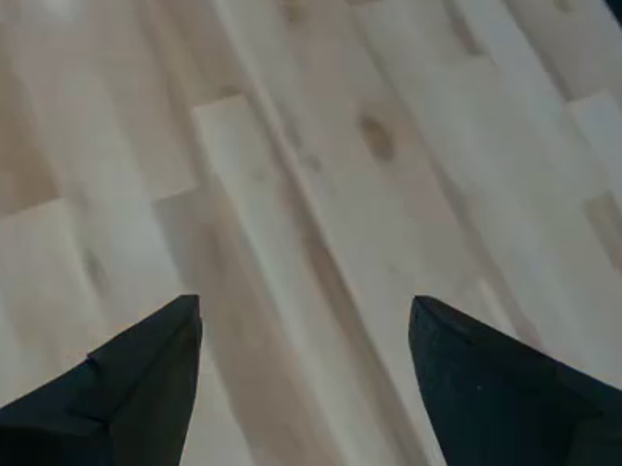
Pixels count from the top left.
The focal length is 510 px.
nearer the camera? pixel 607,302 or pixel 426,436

pixel 426,436

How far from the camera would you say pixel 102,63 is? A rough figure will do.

12 inches

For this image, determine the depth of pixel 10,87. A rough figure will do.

11 inches

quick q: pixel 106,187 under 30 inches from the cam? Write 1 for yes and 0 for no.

1

